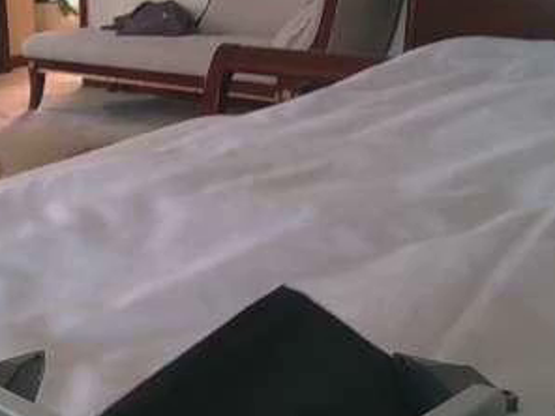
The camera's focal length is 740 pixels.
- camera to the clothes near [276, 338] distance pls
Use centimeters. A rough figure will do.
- 21 cm
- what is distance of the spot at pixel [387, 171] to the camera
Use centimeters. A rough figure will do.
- 58 cm
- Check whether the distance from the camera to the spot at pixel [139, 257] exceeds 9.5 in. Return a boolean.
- true
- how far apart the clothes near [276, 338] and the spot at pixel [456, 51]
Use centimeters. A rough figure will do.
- 113 cm
